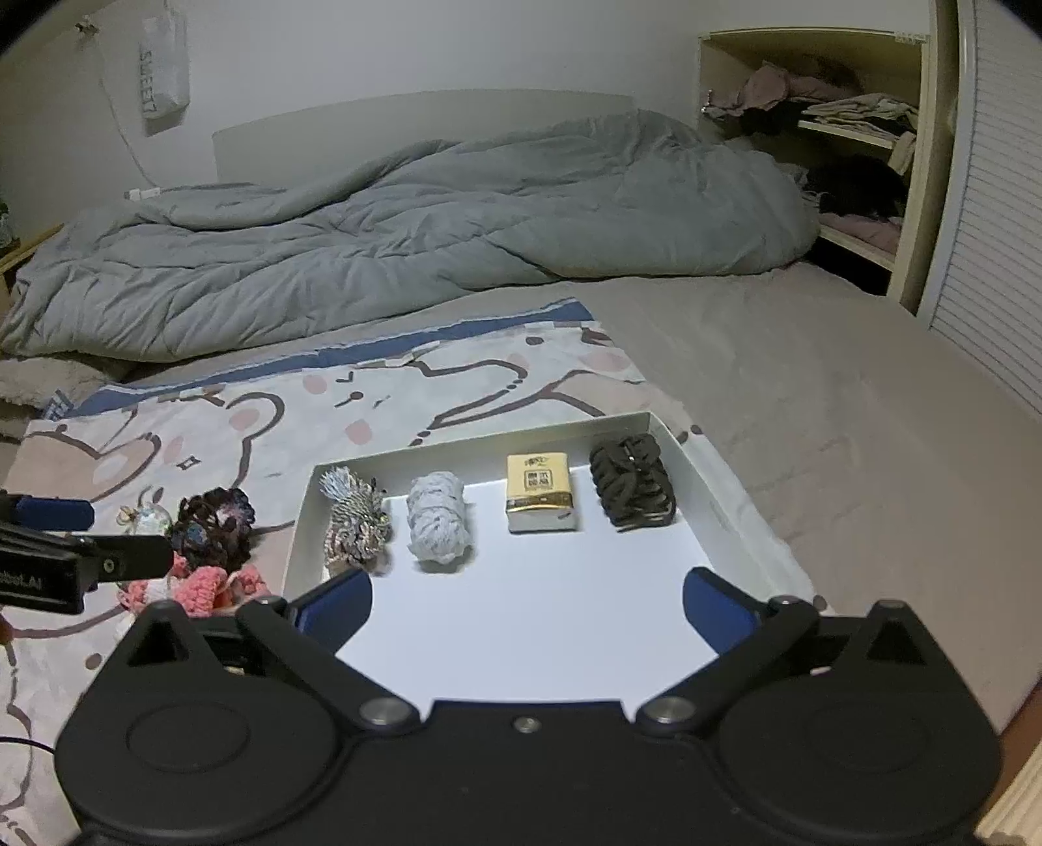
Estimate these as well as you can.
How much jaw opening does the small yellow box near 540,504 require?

About 5.2 cm

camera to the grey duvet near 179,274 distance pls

About 69.2 cm

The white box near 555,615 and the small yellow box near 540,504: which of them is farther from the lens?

The small yellow box

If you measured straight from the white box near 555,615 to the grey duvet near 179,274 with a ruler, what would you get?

About 89.2 cm

